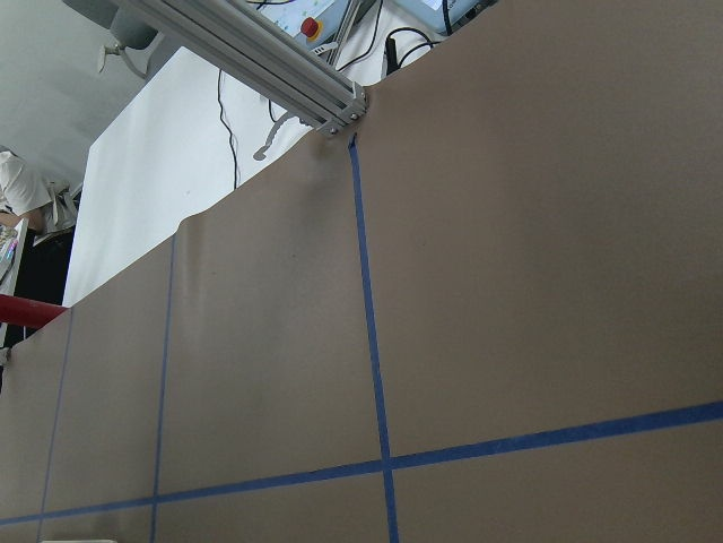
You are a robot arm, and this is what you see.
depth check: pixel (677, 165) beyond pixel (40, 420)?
No
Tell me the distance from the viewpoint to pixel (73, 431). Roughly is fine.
Approximately 92 cm
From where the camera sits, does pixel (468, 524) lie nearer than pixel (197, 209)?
Yes
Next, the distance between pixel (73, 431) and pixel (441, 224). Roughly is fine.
Approximately 80 cm
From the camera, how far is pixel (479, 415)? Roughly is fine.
Approximately 41 cm
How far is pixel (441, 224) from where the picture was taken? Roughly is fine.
Approximately 48 cm
